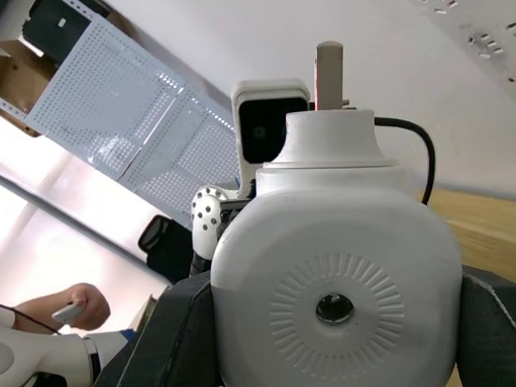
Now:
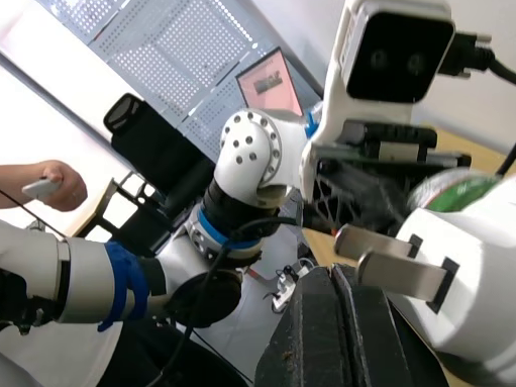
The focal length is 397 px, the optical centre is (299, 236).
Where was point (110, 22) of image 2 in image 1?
[135, 158]
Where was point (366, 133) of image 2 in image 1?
hidden
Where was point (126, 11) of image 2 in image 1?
[147, 146]
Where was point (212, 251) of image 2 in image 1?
moved
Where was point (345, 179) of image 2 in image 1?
moved
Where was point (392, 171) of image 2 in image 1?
hidden
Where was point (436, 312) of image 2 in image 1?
moved
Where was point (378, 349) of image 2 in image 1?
on the gripper
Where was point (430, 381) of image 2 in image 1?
on the gripper
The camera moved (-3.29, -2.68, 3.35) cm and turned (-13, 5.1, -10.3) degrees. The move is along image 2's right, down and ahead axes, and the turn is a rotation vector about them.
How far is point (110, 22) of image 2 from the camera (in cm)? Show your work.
Same point in image 1: (135, 158)
Lens distortion: small
Corrected for the turn = (135, 158) rotated by (13, -5.1, 10.3) degrees = (103, 16)
Disparity in x = 103 - 110 = -7 px, too small to triangulate
Depth ≈ 122.8 cm
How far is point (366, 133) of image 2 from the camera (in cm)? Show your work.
Same point in image 1: hidden, so can't triangulate
Depth ≈ 16.6 cm
